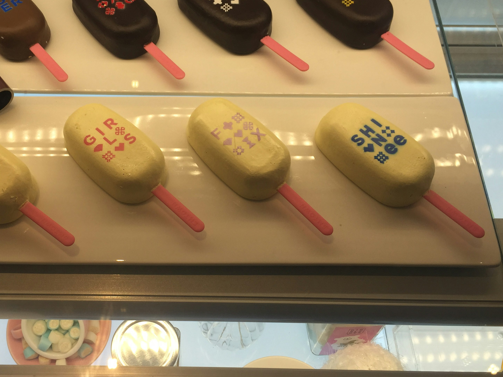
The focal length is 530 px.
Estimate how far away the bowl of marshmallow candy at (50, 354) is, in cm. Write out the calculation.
Endpoints: (22, 332), (85, 333)
Actual size ~ 4.3 cm
Apparent size = sqrt((85 - 22)**2 + (333 - 332)**2) = 63 px
Depth = focal length * actual size / apparent size = 530 * 4.3 / 63 = 36.2 cm
